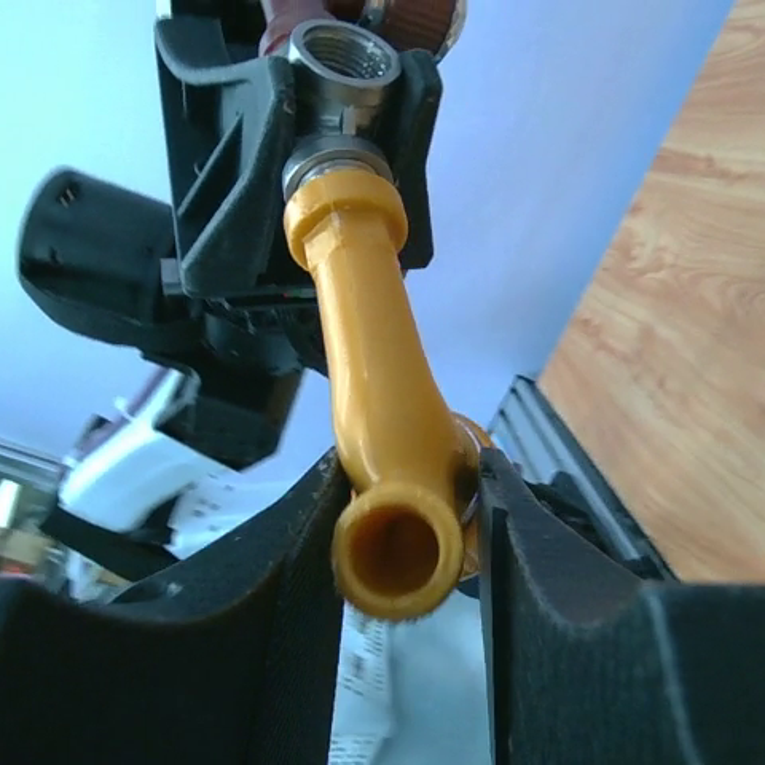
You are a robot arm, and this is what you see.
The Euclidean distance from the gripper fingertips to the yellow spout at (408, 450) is 3 cm.
